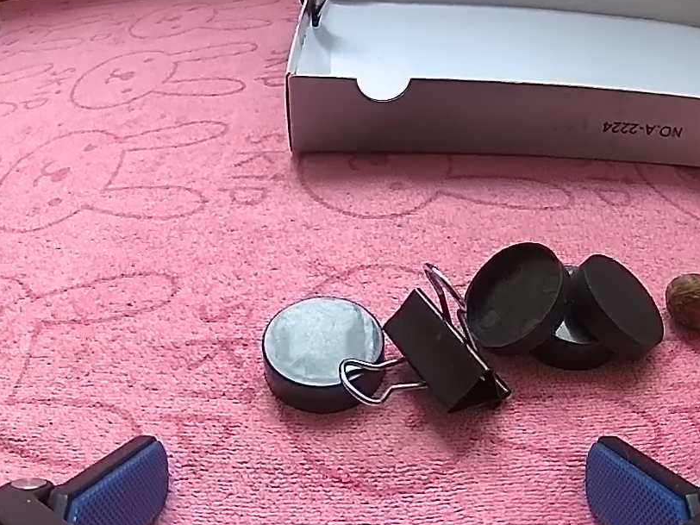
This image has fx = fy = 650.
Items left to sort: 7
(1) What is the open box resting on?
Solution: A fuzzy cloth with rabbit drawings.
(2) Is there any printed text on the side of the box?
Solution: Yes, there is.
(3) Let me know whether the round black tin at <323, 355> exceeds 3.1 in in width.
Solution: no
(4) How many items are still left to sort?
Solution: There are 7 items left to sort.
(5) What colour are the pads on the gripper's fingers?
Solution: Blue.
